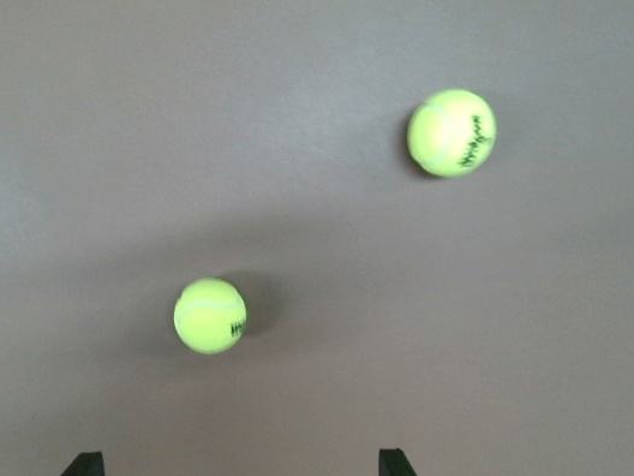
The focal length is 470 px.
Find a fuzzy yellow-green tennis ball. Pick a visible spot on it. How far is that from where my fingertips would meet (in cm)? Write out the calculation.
Where the fingertips would meet: pixel (242, 459), depth ≈ 16.4 cm
Fuzzy yellow-green tennis ball: pixel (453, 129), depth ≈ 37.2 cm
Forward = object depth - fingertip depth = 37.2 - 16.4 = 20.8 cm
Right of the fingertips ≈ 15.6 cm
Down from the fingertips ≈ -19.0 cm
Distance = sqrt(forward^2 + right^2 + down^2) = sqrt(20.8^2 + 15.6^2 + (-19.0)^2) = 32.2 cm
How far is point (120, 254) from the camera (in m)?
0.460
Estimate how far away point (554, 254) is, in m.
0.447
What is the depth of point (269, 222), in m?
0.448
